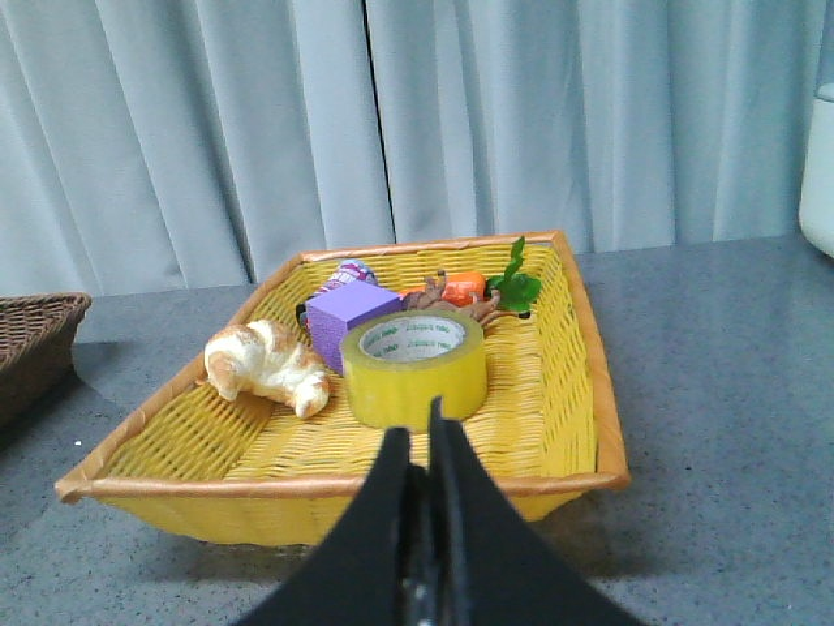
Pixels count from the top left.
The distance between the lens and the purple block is 20.4 inches.
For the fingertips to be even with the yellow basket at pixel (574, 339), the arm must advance 12.1 inches.
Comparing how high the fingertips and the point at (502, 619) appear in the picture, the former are higher.
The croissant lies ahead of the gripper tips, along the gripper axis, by 13.3 inches.
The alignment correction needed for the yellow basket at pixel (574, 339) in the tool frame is 4.2 inches to the right and 4.4 inches down.
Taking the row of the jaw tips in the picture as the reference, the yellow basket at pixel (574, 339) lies above it.
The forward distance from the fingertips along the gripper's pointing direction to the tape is 11.9 inches.
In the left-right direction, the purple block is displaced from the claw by 2.2 inches to the left.
